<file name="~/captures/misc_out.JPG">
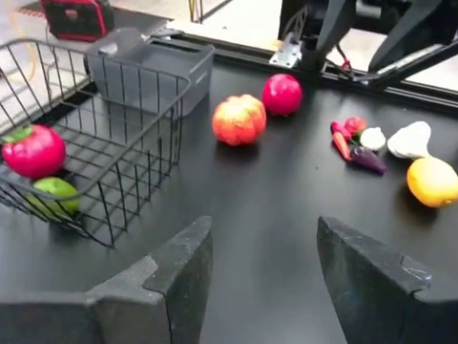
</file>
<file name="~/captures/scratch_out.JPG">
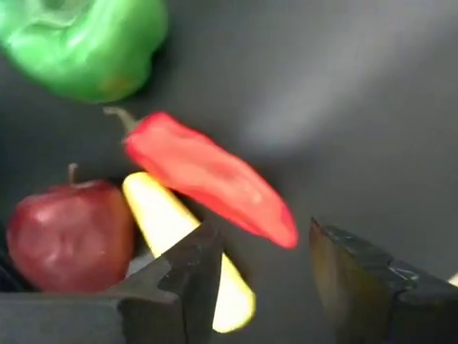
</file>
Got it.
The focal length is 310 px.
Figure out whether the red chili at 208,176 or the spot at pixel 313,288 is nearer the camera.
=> red chili at 208,176
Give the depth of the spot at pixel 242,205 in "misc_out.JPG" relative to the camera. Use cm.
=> 40.7
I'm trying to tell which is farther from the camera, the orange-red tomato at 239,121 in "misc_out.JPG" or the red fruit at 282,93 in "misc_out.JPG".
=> red fruit
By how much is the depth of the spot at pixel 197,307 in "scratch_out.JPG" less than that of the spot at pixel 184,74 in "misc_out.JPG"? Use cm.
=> 53.4
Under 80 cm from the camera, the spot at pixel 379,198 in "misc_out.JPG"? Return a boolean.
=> True
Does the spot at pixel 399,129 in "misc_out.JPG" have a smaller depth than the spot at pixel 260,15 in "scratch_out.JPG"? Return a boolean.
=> False
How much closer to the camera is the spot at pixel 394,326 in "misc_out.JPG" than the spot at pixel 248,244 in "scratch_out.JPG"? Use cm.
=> 16.8
